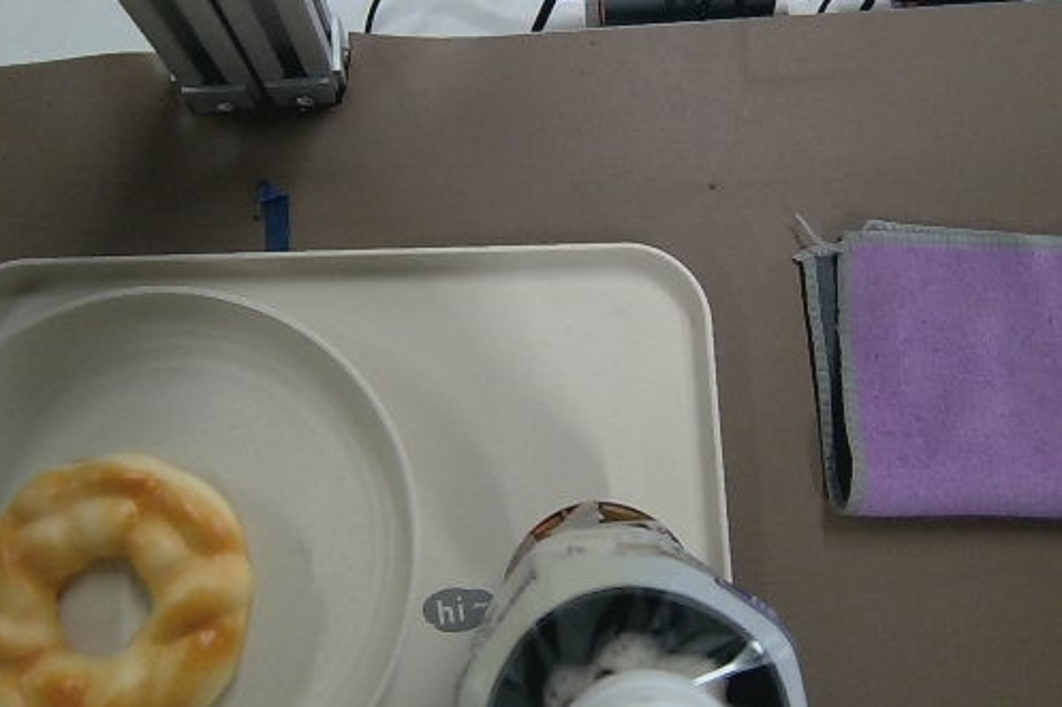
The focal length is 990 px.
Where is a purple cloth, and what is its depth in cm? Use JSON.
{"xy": [996, 391], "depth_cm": 39.6}
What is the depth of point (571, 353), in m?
0.405
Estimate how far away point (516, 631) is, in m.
0.200
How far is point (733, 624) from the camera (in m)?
0.191
